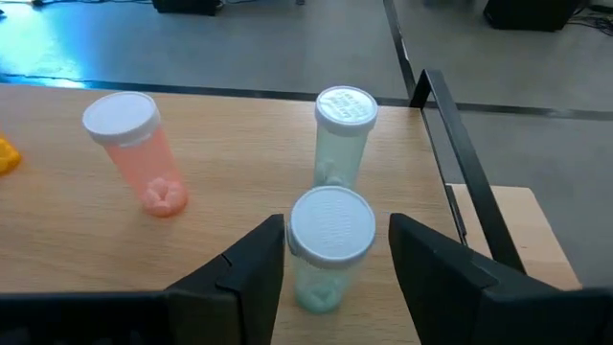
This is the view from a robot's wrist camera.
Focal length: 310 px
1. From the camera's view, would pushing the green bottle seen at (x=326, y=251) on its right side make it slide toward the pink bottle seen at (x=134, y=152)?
yes
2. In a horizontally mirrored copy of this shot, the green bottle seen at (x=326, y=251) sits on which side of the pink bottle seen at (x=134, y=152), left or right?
left
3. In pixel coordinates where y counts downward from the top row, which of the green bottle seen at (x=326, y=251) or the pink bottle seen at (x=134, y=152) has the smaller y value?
the pink bottle
